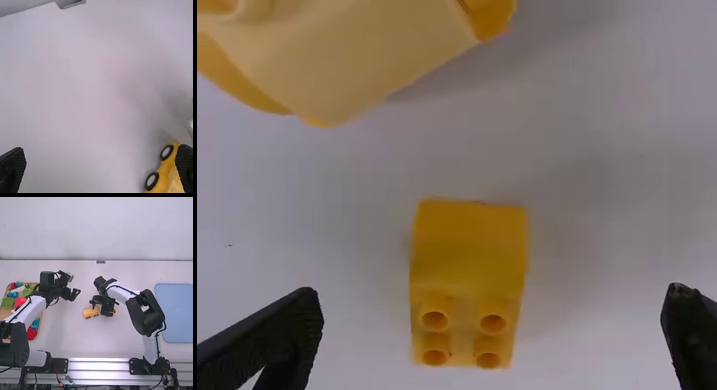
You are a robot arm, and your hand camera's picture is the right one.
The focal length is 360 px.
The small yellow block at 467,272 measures 0.03 m across.
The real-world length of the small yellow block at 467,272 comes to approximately 0.05 m.
